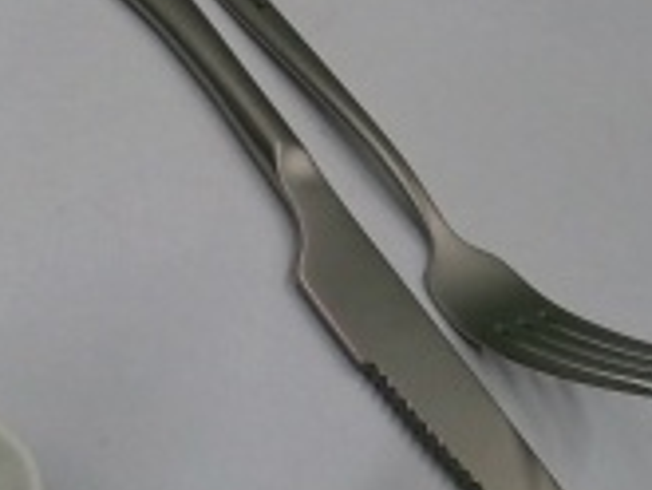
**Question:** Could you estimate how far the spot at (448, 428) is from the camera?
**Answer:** Around 16.8 centimeters

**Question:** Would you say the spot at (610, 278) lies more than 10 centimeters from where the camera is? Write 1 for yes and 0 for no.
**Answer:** 1

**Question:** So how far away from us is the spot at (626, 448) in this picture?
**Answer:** Around 17.9 centimeters

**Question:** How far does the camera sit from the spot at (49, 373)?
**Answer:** Around 15.9 centimeters

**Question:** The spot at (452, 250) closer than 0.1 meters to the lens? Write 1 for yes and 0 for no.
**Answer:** 0

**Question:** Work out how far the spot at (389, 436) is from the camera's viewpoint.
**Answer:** Around 16.8 centimeters

